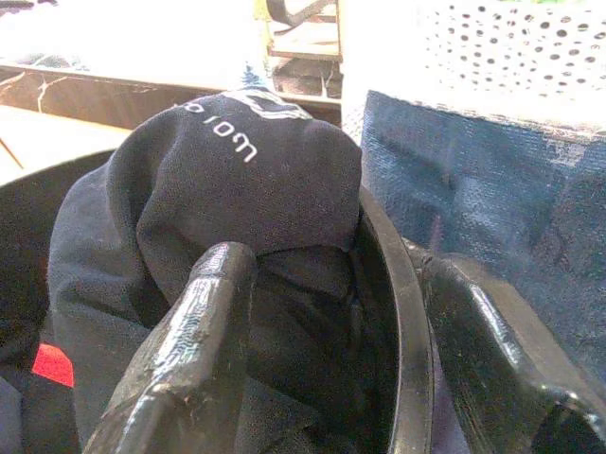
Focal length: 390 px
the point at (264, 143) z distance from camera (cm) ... 15
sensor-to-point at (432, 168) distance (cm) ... 31
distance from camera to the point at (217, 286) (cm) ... 7
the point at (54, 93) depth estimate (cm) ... 73
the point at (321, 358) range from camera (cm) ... 15
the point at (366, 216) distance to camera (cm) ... 16
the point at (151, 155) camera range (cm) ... 15
